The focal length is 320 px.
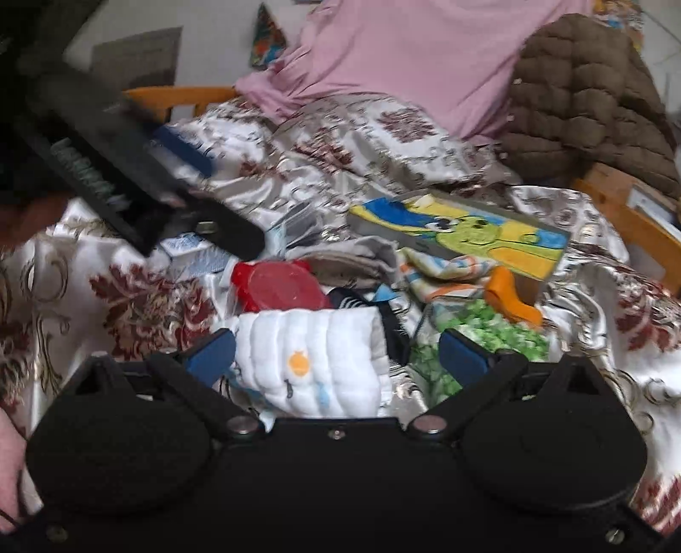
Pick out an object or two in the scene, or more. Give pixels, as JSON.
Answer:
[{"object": "white quilted cloth", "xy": [315, 362]}, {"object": "dark striped sock", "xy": [362, 300]}, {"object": "striped orange-and-blue cloth", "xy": [443, 272]}, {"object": "floral bedspread", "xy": [141, 306]}]

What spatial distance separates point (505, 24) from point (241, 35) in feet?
4.05

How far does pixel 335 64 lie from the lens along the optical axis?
102.1cm

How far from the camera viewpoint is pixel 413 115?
0.84 m

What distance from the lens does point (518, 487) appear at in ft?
0.12

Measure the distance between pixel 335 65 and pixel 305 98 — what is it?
0.21m

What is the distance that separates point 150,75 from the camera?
137.3cm

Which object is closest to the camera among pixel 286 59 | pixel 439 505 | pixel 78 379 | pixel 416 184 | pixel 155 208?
pixel 439 505

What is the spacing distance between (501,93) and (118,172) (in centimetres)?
134.8

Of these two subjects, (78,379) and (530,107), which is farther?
(530,107)

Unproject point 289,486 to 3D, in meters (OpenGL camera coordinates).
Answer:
(-0.008, -0.035, -0.042)

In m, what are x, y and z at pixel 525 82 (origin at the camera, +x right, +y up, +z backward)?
(0.633, 0.637, -0.802)

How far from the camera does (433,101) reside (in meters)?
1.07

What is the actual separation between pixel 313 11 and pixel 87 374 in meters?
1.51

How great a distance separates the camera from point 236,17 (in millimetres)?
1165

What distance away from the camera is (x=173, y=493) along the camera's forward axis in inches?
1.40

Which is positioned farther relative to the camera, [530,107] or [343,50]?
[343,50]

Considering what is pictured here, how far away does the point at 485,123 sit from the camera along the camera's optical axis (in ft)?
3.53
